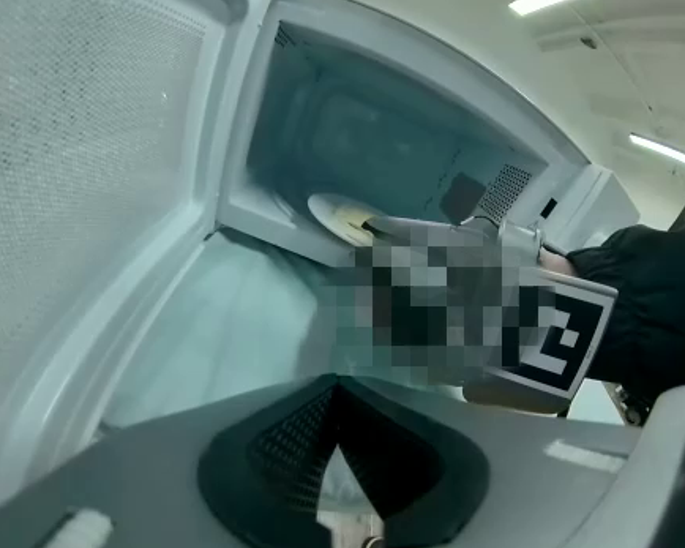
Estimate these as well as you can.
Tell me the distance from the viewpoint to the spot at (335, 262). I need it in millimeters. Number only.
269
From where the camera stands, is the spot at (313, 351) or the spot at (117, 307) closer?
spot at (117, 307)
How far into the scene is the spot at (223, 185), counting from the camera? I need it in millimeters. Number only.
206
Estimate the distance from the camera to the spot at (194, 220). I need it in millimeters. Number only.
176
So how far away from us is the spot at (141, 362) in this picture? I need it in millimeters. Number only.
121
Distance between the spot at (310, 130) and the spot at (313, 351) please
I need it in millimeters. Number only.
391
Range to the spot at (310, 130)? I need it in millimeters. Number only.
398
